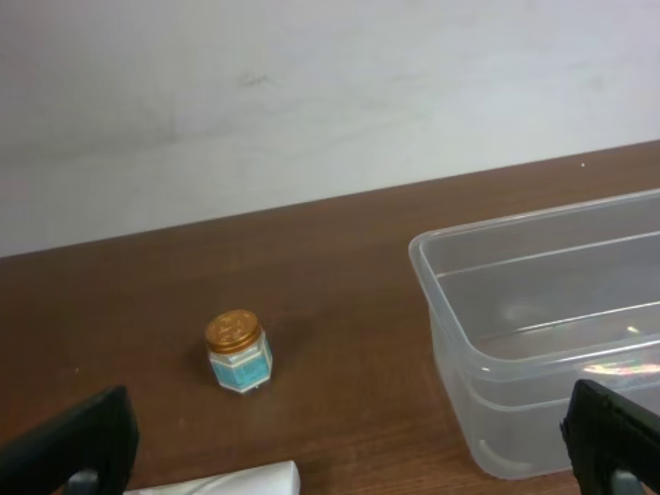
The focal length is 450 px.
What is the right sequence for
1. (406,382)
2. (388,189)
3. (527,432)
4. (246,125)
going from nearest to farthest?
1. (527,432)
2. (406,382)
3. (246,125)
4. (388,189)

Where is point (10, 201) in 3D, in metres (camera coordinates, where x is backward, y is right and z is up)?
(-0.596, -0.412, 0.060)

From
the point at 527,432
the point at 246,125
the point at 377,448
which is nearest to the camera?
the point at 527,432

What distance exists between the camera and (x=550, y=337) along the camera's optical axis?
33.0cm

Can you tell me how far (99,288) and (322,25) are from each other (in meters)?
0.395

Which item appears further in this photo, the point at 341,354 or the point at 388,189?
the point at 388,189

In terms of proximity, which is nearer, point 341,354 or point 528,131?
point 341,354

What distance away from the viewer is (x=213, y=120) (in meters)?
0.566

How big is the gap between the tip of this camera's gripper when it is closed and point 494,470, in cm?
19.6

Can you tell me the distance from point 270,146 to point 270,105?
5.2 centimetres

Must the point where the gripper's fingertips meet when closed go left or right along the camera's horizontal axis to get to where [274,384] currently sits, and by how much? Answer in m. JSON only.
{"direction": "left", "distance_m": 0.046}

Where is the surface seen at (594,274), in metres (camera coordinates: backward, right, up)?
(-0.322, 0.198, -0.020)

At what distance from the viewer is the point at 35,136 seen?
56.1 centimetres

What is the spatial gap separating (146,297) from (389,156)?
349 millimetres

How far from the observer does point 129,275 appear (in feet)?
1.715

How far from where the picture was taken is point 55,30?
51.0 centimetres

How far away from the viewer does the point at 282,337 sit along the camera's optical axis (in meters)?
0.386

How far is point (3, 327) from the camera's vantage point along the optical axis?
0.473 meters

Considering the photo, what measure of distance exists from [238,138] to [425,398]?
40.9 centimetres

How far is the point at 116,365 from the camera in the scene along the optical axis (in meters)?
0.391

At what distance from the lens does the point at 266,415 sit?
31.5 cm

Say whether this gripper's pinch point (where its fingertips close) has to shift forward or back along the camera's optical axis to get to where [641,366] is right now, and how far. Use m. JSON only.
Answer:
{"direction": "forward", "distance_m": 0.098}

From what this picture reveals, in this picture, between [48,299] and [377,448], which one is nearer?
[377,448]

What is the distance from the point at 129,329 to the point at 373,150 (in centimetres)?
36.4

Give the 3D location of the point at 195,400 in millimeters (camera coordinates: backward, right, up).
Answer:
(-340, -100, -115)

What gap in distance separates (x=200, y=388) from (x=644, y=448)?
1.075ft

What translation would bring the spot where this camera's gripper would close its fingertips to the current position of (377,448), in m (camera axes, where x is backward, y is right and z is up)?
(-0.182, 0.025, -0.092)
